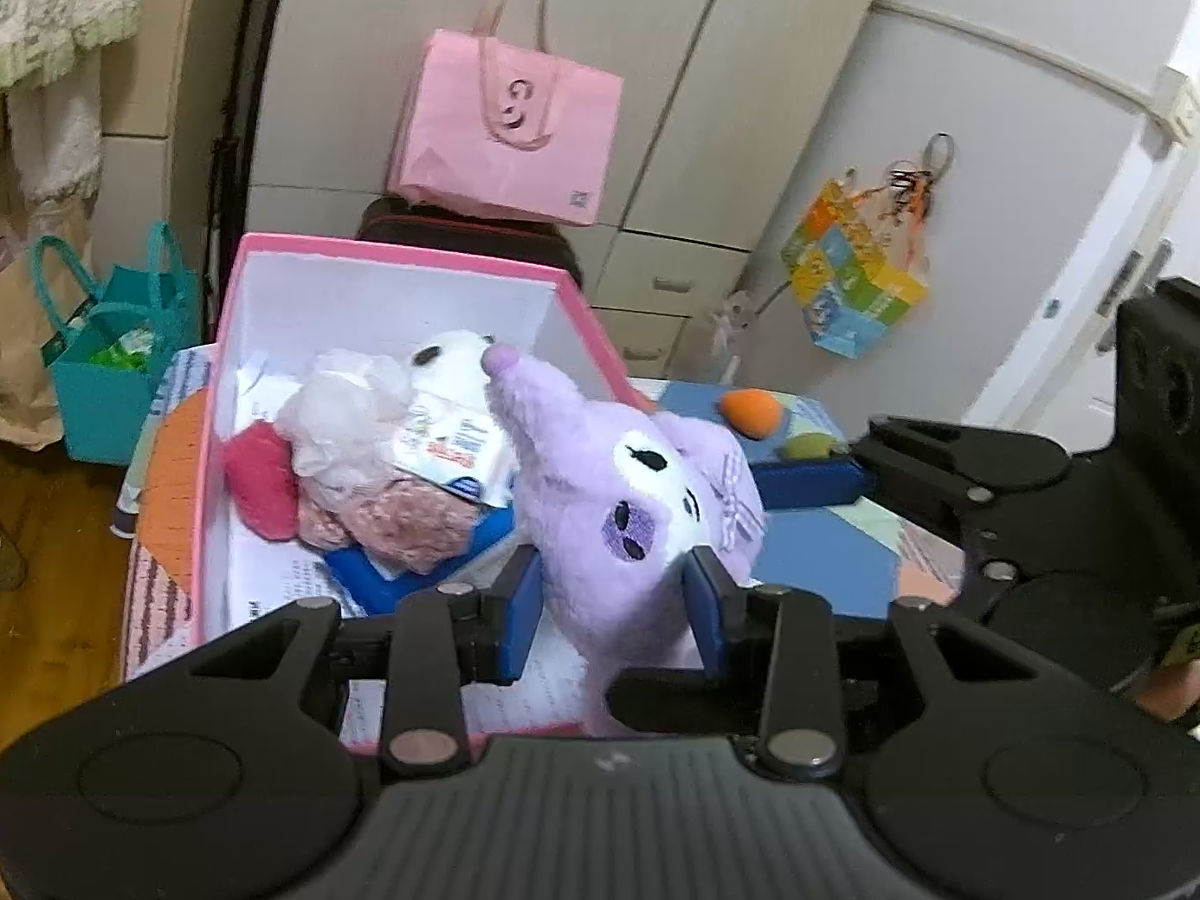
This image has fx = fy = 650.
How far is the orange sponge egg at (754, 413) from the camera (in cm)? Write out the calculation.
Real size ≈ 5.1 cm
Edge pixels: (732, 391), (774, 433)
Apparent size = √((774 − 732)² + (433 − 391)²) = 59 px
Distance = focal length × real size / apparent size = 650 × 5.1 / 59 = 56.2 cm
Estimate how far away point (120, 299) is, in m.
0.845
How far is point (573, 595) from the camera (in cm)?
15.4
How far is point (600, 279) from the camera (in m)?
1.306
